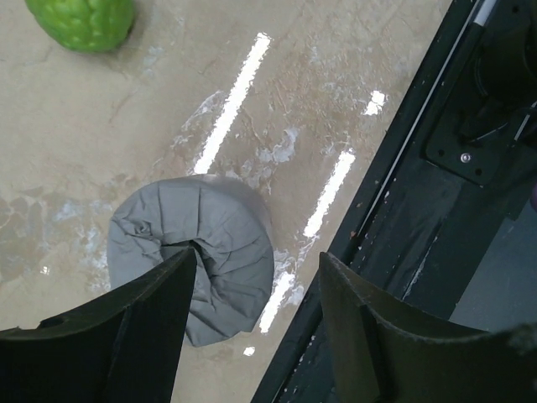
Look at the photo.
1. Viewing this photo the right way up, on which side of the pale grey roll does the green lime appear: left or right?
left
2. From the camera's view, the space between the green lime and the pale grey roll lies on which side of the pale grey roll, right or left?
left
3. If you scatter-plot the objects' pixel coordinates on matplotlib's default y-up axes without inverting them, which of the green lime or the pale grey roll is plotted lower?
the green lime
